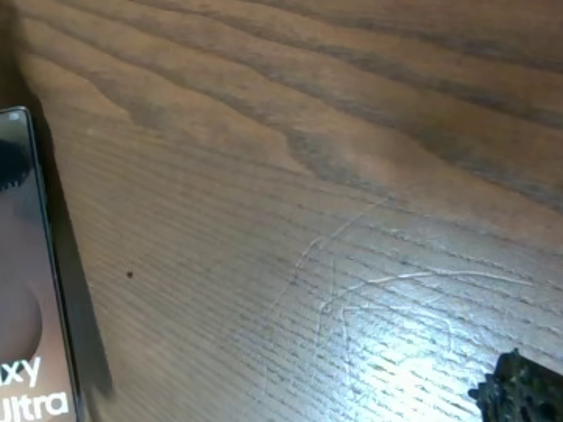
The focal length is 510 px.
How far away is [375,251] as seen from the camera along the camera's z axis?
15.9 cm

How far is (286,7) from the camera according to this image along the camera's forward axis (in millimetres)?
170

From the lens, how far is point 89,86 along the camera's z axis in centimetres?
22.6

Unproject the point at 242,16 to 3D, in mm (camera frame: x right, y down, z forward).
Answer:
(-14, -68, 179)

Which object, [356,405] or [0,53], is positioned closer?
[356,405]

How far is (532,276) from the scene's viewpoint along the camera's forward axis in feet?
0.45

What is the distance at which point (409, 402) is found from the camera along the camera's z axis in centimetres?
15.7

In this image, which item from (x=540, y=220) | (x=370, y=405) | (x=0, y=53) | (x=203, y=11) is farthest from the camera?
(x=0, y=53)

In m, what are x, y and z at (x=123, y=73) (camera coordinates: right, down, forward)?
(-0.068, -0.059, 0.213)

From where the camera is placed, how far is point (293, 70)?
0.558ft

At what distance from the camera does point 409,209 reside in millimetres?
153

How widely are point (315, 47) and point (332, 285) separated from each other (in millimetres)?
77

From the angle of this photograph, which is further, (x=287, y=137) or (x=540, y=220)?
(x=287, y=137)

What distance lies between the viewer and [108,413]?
0.24 meters

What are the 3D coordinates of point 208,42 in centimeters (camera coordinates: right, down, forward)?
(-2.8, -6.2, 18.8)

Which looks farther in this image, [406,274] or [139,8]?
[139,8]

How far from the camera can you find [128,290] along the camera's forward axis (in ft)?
0.73

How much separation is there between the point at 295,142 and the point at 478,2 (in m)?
0.06

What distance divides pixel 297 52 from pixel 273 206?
5.1 centimetres

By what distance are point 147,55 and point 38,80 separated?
82 millimetres

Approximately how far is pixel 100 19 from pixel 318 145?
0.405ft

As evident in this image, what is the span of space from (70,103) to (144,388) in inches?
5.48

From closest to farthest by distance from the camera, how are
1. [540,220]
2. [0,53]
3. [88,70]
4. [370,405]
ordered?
[540,220], [370,405], [88,70], [0,53]
